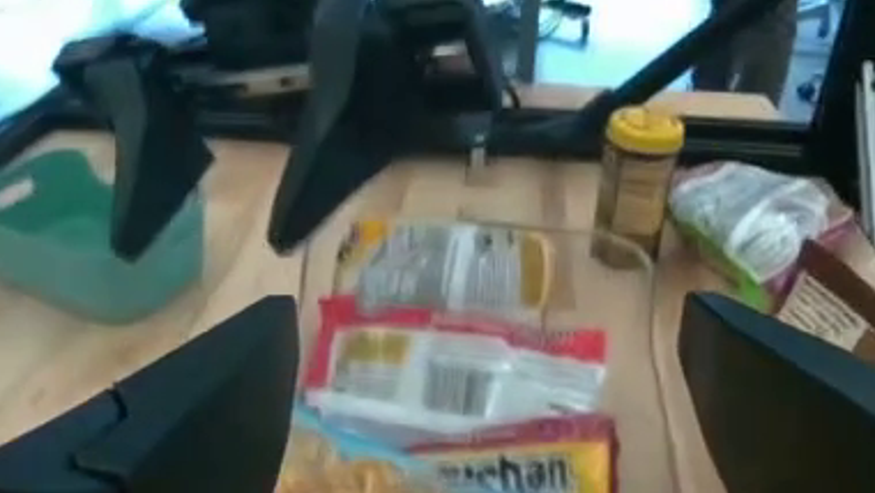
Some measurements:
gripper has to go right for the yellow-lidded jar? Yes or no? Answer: yes
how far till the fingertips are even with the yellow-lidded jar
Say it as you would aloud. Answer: thirty-eight centimetres
